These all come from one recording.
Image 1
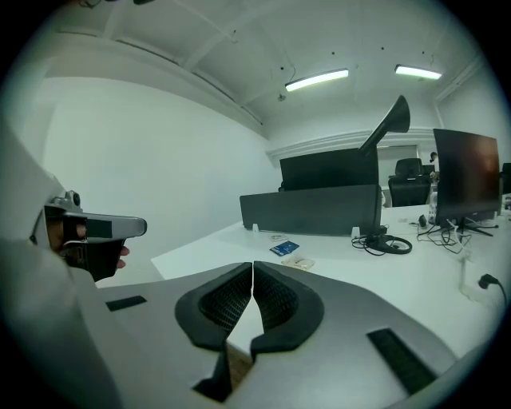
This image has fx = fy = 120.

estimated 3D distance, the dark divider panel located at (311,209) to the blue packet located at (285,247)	235 mm.
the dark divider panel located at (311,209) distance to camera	584 mm.
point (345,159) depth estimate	582 mm.
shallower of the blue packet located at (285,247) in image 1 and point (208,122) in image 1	The blue packet located at (285,247) in image 1.
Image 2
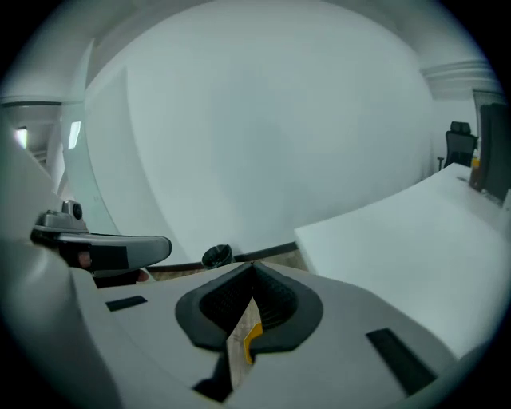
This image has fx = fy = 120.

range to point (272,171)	824 mm.
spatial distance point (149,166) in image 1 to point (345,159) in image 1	1683 mm.
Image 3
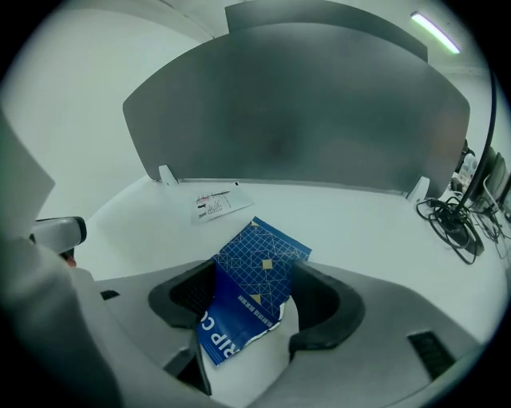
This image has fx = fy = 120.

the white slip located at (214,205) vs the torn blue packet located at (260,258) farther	The white slip.
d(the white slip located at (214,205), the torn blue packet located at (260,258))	114 mm.
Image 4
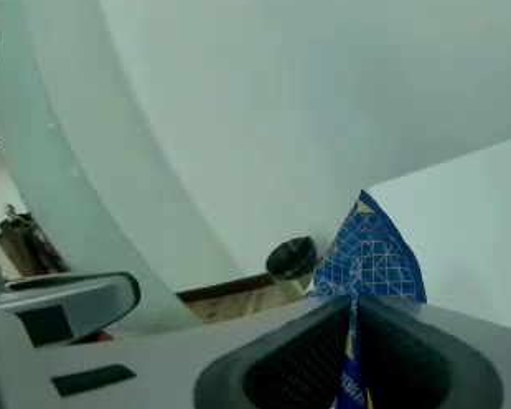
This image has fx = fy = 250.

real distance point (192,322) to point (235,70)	1102 mm.
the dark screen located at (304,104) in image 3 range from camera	124 mm.
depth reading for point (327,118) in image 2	687 mm.
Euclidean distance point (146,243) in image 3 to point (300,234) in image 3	210 mm.
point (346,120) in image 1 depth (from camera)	2238 mm.
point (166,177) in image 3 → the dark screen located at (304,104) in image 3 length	319 mm.
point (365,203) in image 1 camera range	434 mm.
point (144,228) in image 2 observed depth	933 mm.
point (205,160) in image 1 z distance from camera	1618 mm.
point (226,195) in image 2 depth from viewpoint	873 mm.
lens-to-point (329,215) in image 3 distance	147 mm.
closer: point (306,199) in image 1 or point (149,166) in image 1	Point (306,199) in image 1.
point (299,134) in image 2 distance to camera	732 mm.
